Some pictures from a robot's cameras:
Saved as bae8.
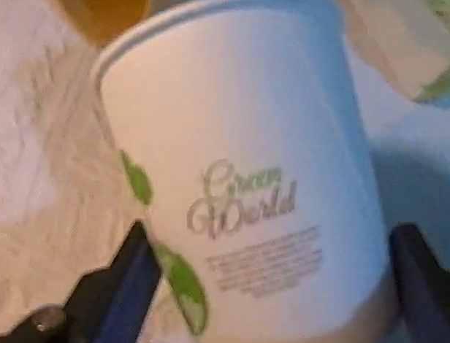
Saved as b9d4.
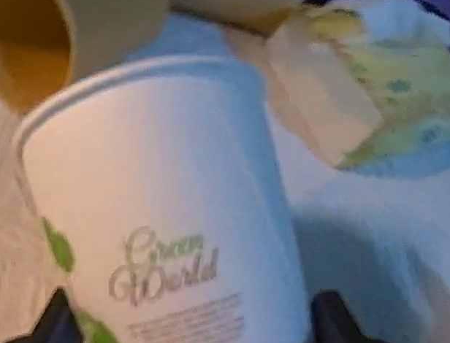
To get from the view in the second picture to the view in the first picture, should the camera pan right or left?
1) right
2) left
2
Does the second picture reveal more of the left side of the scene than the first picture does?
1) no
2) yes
1
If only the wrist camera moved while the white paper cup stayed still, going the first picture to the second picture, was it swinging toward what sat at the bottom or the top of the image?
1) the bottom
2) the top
2
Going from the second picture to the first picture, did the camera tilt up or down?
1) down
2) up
1
